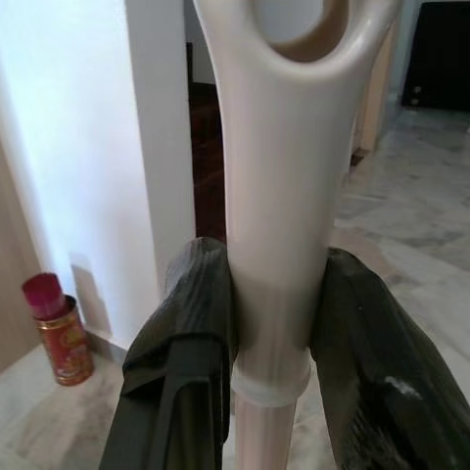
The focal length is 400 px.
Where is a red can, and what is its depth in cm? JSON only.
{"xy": [58, 327], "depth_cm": 93.3}
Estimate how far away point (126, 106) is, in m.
0.667
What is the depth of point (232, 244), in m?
0.079
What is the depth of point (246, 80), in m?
0.060
